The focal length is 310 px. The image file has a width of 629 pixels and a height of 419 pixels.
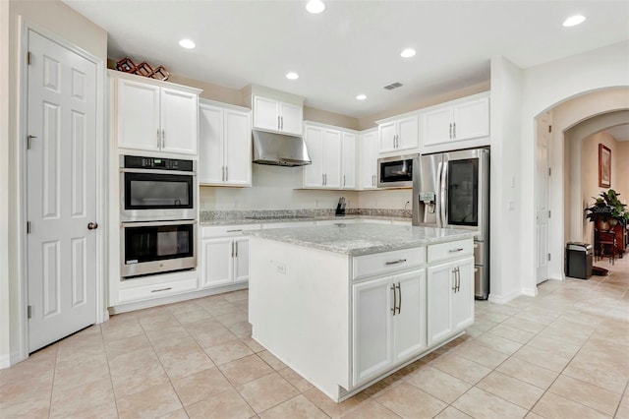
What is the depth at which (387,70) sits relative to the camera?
3.83 metres

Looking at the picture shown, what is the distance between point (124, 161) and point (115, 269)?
3.52 feet

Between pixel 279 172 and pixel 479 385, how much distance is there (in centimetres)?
385

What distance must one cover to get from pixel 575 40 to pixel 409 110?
7.80 ft

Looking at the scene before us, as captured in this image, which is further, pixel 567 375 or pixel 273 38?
pixel 273 38

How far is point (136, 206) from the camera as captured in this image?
3172 mm

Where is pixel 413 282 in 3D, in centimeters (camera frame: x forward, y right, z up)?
(204, 65, -48)

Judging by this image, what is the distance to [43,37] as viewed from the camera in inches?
94.2

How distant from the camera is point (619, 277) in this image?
182 inches

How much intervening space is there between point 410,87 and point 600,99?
2442 mm

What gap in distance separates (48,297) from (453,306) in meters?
3.17

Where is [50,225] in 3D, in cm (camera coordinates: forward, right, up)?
(246, -210, -13)

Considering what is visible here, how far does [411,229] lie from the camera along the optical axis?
8.55 ft

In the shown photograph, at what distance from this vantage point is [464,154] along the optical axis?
12.1 feet

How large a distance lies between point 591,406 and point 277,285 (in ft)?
6.44

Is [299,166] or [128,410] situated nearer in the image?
[128,410]

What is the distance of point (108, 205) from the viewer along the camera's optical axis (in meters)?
3.02

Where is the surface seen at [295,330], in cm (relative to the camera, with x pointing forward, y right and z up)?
(209, -13, -82)

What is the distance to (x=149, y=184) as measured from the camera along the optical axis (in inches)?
128

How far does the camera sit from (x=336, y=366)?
176 centimetres

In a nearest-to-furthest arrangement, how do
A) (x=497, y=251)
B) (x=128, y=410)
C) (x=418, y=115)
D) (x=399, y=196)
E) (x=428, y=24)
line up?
(x=128, y=410)
(x=428, y=24)
(x=497, y=251)
(x=418, y=115)
(x=399, y=196)

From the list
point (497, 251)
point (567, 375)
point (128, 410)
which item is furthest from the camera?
point (497, 251)

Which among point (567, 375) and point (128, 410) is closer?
point (128, 410)
